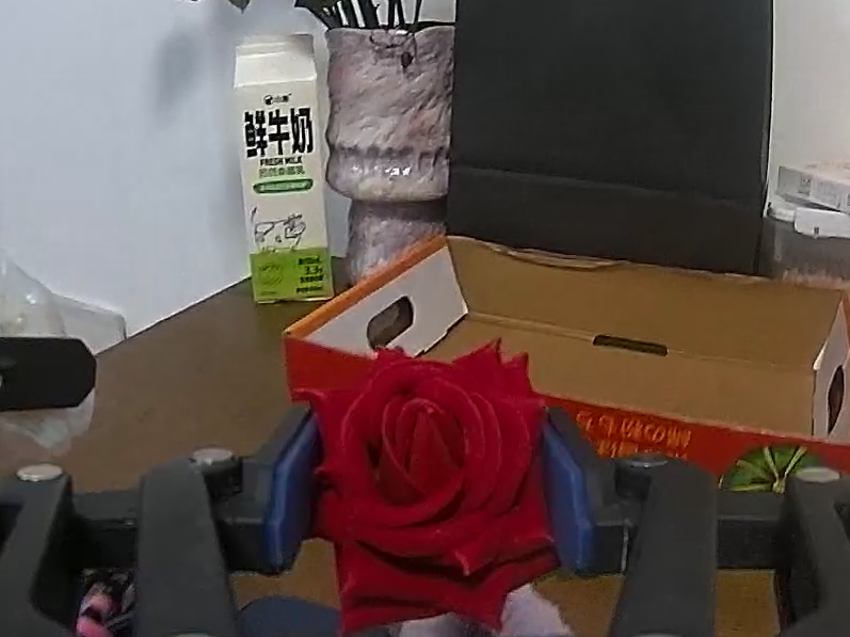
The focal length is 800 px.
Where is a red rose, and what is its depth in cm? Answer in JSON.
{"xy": [429, 513], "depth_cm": 11.2}
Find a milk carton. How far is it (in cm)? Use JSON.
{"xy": [281, 128], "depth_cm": 65.7}
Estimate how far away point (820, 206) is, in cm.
52.5
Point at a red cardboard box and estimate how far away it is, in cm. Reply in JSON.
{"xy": [725, 373], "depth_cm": 54.8}
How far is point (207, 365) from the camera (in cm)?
57.8
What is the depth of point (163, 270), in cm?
99.8
